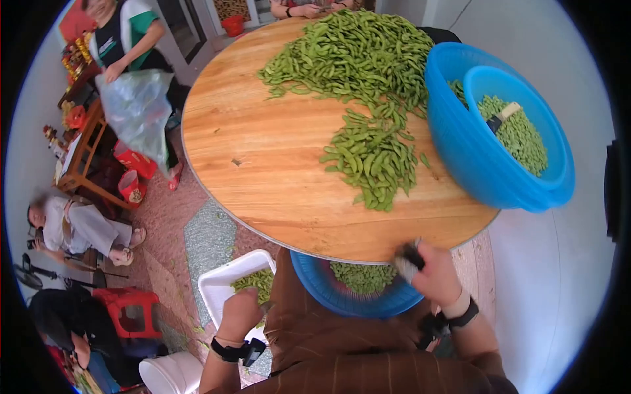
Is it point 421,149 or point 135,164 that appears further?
point 135,164

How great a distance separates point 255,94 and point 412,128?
1.360ft

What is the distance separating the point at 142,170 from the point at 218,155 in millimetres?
1461

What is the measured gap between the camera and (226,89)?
52.0 centimetres

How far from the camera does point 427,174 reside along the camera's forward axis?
37.2cm

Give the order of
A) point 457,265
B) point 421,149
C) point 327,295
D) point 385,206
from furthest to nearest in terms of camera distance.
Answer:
point 457,265 > point 327,295 > point 421,149 > point 385,206

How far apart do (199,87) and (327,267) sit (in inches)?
28.49

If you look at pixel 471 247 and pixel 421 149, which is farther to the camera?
pixel 471 247

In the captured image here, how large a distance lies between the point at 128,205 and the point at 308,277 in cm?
184.6

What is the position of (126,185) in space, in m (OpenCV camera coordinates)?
(-1.546, -0.052, 1.143)

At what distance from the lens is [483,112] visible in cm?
29.9

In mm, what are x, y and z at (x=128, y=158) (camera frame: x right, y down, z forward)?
(-1457, -258, 1080)

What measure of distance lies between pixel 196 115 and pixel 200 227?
0.91 m

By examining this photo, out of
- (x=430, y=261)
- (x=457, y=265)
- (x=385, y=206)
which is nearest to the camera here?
(x=430, y=261)

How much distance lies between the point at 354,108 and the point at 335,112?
4.8 centimetres

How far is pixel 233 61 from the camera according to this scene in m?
0.59

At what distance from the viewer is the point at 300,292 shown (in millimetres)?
492

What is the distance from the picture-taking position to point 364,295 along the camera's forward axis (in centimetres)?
52.1

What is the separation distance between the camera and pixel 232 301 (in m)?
0.34

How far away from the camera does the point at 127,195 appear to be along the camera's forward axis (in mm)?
1176

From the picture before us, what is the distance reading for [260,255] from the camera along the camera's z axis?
769mm

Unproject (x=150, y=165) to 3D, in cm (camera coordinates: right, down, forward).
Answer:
(-134.4, -21.7, 126.6)

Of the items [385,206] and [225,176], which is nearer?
[385,206]
